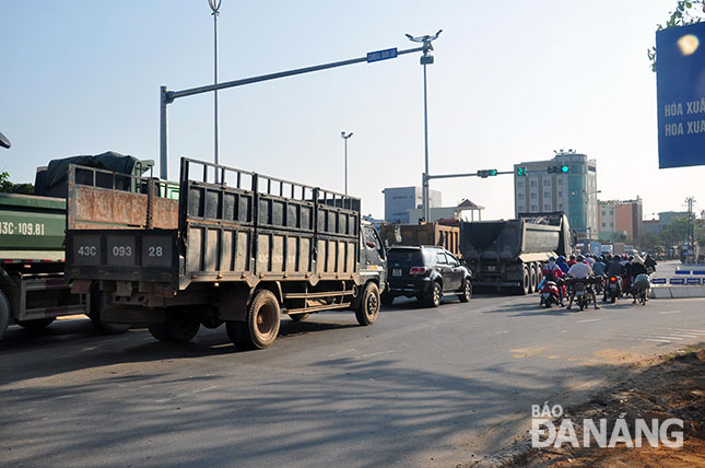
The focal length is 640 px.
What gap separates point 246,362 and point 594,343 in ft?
20.0

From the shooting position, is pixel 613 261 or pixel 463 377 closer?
pixel 463 377

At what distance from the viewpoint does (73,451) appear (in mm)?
5102

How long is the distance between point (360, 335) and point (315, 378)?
14.4 feet

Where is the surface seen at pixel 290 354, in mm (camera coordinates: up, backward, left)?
(-1866, -9844, 963)

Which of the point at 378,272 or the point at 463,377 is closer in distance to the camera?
the point at 463,377

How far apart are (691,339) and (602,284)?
9.97 metres

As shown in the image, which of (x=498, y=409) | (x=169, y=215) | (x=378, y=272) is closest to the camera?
(x=498, y=409)

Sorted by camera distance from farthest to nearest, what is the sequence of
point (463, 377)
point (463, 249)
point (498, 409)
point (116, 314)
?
1. point (463, 249)
2. point (116, 314)
3. point (463, 377)
4. point (498, 409)

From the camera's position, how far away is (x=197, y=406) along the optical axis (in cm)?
656

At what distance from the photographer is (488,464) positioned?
16.0 feet

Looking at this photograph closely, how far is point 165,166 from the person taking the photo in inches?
701

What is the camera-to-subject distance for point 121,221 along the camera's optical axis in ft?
36.7

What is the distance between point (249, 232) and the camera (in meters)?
9.95

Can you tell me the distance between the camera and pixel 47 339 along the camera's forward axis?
11695mm

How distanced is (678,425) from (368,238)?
374 inches

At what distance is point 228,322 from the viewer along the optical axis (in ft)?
33.1

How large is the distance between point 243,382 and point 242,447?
258 cm

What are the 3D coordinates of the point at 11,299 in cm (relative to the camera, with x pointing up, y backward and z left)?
(-106, -1043, 558)

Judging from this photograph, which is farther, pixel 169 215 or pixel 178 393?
pixel 169 215

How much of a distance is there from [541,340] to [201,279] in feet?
20.6

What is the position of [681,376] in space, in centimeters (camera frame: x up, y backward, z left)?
(-179, -798, -412)

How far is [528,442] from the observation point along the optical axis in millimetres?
5340
